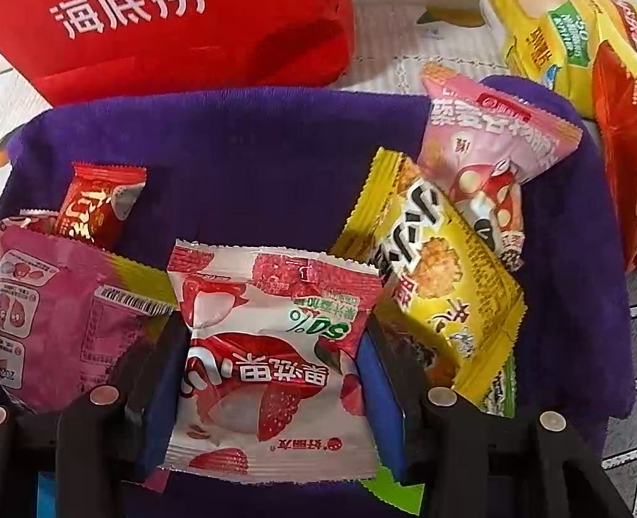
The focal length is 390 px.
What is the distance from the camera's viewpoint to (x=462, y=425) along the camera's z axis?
0.072m

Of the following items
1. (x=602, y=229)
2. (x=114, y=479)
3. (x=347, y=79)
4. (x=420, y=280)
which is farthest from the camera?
(x=347, y=79)

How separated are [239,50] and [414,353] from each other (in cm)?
17.2

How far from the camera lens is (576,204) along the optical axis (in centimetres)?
15.0

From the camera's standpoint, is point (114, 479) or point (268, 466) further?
point (268, 466)

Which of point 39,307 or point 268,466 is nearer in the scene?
point 268,466

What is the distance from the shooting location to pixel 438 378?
0.117m

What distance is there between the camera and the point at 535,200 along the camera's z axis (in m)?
0.165

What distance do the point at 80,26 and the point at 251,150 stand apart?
126 millimetres

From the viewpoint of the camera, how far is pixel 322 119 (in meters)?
0.183

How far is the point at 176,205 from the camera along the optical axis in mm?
199

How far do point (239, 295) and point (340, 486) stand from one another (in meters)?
0.107

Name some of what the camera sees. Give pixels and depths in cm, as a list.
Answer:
- pink mushroom-print packet [487, 147]: 14.0 cm
- yellow packet [436, 286]: 11.7 cm
- small red packet [96, 204]: 18.3 cm

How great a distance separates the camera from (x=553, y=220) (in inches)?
6.24

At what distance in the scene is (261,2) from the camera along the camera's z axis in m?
0.152

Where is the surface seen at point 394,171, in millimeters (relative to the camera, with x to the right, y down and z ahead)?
(26, -29, 128)

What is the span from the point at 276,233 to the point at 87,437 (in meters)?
0.141

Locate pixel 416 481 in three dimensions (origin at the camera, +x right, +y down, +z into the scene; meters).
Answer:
(0.022, 0.047, 0.070)
